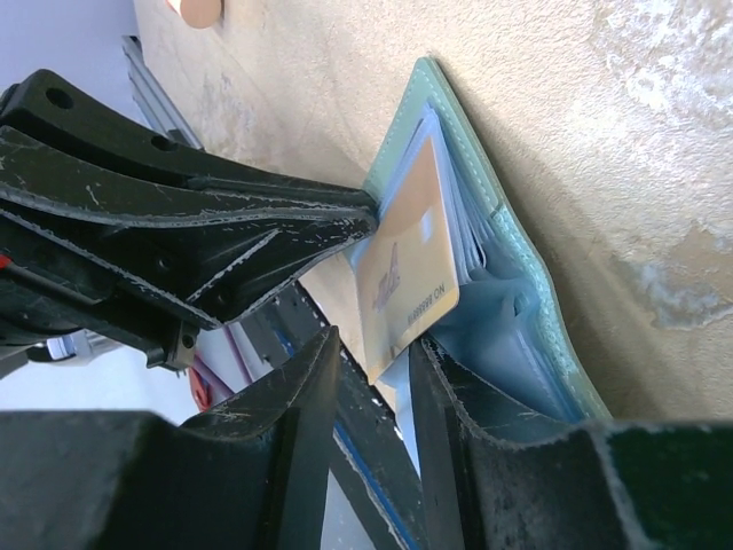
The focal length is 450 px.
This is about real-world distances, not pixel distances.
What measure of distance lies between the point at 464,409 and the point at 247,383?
385mm

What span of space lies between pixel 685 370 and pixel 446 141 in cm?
8.4

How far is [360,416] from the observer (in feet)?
0.836

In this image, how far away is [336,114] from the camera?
0.629 feet

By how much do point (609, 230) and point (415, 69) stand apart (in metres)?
0.076

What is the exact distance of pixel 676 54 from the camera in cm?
8.5

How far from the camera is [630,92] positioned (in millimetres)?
93

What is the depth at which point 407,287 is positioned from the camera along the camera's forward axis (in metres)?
0.142

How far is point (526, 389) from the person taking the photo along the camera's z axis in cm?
10.9

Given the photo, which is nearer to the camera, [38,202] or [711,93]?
[711,93]

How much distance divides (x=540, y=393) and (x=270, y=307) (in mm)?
255

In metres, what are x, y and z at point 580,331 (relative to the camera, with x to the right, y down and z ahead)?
(0.055, 0.013, 0.120)

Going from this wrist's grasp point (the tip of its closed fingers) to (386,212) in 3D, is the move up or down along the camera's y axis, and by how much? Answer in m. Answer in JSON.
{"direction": "up", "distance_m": 0.043}

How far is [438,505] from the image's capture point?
0.281ft

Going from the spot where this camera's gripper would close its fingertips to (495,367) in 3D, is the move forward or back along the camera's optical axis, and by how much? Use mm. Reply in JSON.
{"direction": "back", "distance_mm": 34}

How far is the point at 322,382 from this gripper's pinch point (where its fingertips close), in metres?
0.042

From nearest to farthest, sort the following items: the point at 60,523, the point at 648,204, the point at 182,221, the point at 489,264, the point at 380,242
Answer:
the point at 60,523, the point at 648,204, the point at 489,264, the point at 182,221, the point at 380,242

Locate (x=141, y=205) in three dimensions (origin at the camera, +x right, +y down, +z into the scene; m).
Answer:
(-0.072, -0.023, 0.138)

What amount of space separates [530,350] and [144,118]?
0.576 metres

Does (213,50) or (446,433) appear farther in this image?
(213,50)

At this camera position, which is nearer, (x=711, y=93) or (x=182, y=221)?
(x=711, y=93)

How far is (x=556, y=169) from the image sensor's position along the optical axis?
11.3cm

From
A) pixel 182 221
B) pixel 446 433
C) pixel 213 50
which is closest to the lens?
pixel 446 433

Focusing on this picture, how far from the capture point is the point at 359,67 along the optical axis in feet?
0.554

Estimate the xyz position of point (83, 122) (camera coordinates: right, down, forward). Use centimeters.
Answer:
(-9.3, -5.1, 14.2)

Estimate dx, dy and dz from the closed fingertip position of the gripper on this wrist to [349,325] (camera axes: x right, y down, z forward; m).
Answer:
(-0.012, 0.005, 0.090)
